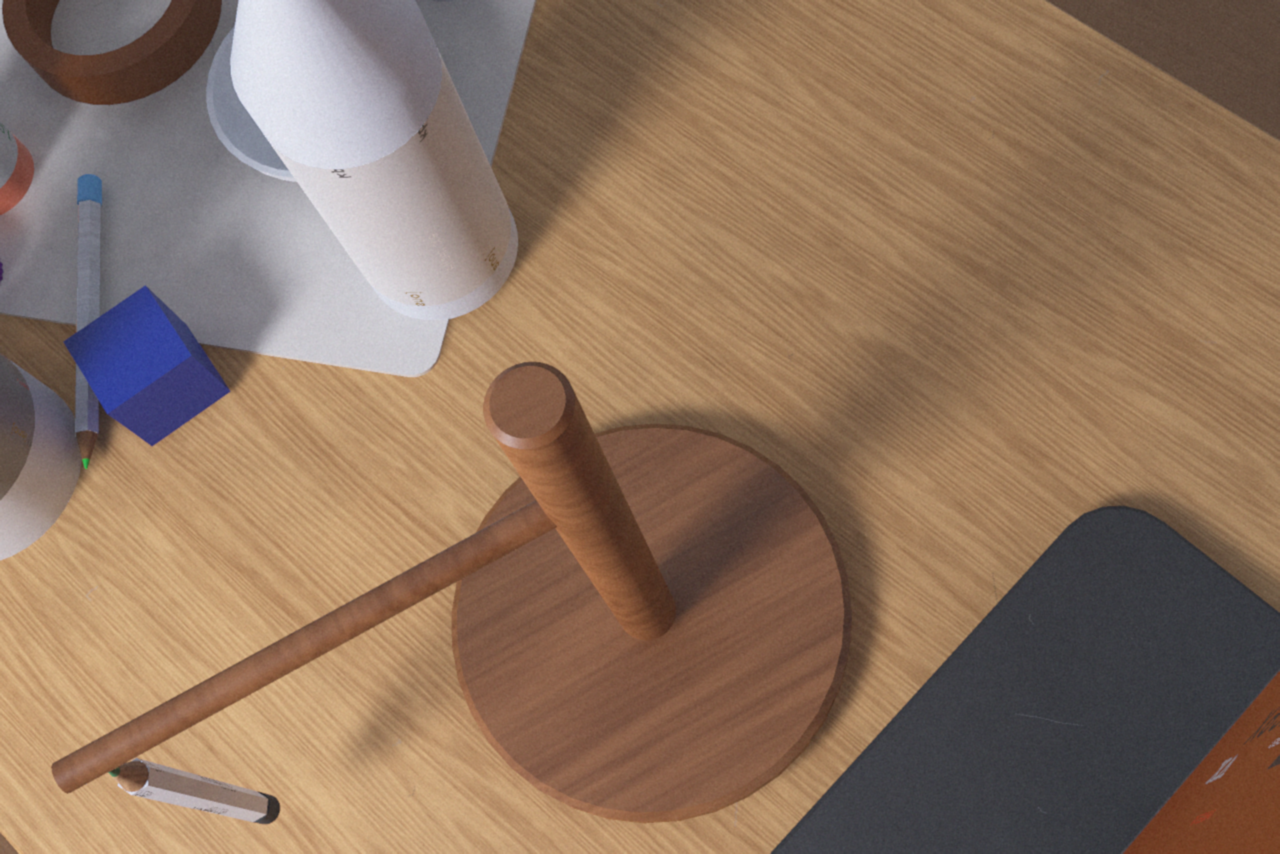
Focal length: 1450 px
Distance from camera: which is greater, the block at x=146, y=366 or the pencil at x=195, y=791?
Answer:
block
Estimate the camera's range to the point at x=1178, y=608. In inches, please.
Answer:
21.4
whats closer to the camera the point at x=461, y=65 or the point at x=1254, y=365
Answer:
point at x=1254, y=365
